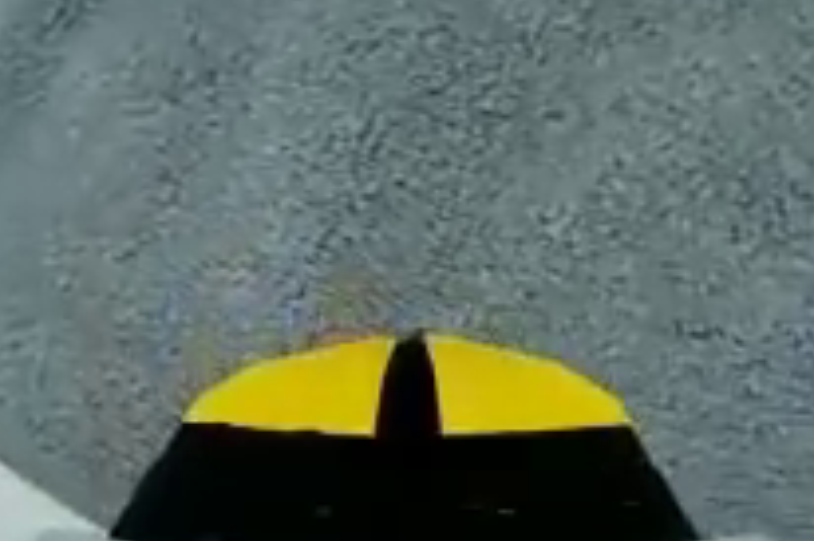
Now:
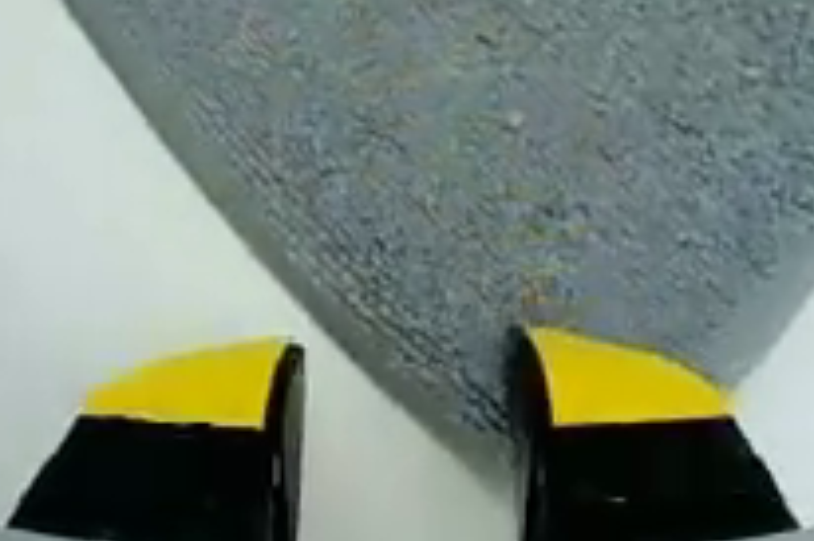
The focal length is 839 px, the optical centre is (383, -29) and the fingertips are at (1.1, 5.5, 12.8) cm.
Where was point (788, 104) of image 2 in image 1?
[793, 259]
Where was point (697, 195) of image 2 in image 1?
[746, 383]
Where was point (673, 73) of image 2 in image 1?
[669, 284]
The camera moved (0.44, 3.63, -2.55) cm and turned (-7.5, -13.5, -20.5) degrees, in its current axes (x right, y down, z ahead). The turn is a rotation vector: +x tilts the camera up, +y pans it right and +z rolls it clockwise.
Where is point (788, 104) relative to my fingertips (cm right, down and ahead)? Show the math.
Same point in image 1: (793, 259)
Lens distortion: too large to triangulate
Depth ≈ 13.9 cm
Right of the camera ≈ 7.4 cm
Down from the camera ≈ 2.4 cm
Offset = (right, down, depth) − fingertips = (7.4, 2.4, 13.9) − (1.1, 5.5, 12.8) = (6.3, -3.1, 1.1) cm
Would closing now pinch that exact spot? no
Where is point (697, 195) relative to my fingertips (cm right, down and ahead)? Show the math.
Same point in image 1: (746, 383)
Lens distortion: too large to triangulate
Depth ≈ 13.3 cm
Right of the camera ≈ 5.4 cm
Down from the camera ≈ 3.9 cm
Offset = (right, down, depth) − fingertips = (5.4, 3.9, 13.3) − (1.1, 5.5, 12.8) = (4.3, -1.6, 0.5) cm
Would closing now pinch that exact spot? maybe
